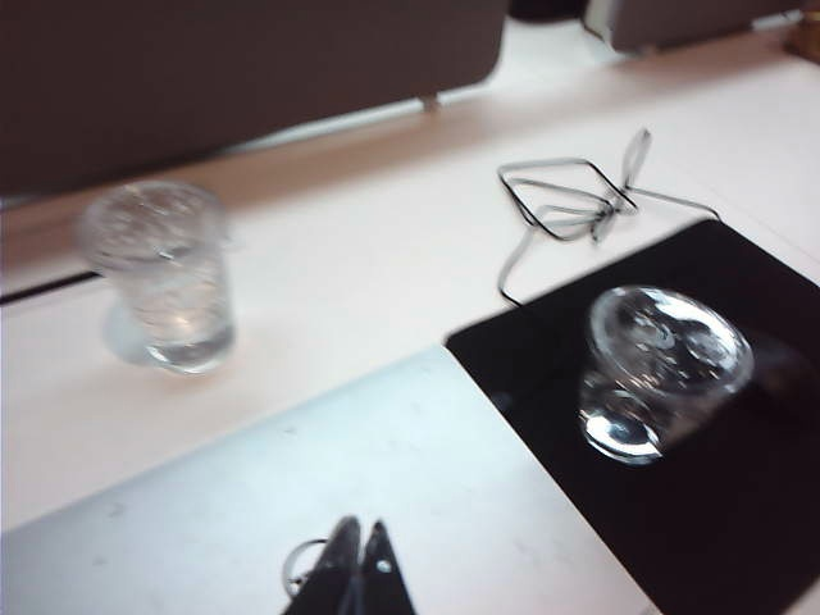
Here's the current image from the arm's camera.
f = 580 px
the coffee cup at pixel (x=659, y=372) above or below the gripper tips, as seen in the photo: above
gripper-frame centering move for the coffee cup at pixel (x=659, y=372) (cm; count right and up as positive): [15, -13]
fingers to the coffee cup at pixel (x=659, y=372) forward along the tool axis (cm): 23
